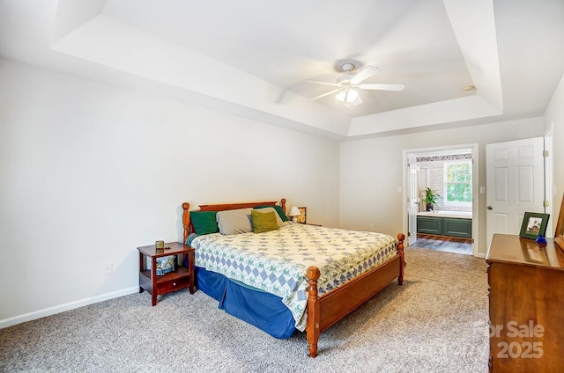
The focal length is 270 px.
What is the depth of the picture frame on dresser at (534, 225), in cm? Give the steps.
Opposite edges: (537, 212), (531, 239)
Physical span: about 22.3 cm
Span in the image = sqrt((537 - 531)^2 + (239 - 212)^2) = 28 px
Distance from the camera = focal length * physical span / span in the image = 270 * 22.3 / 28 = 215.0 cm
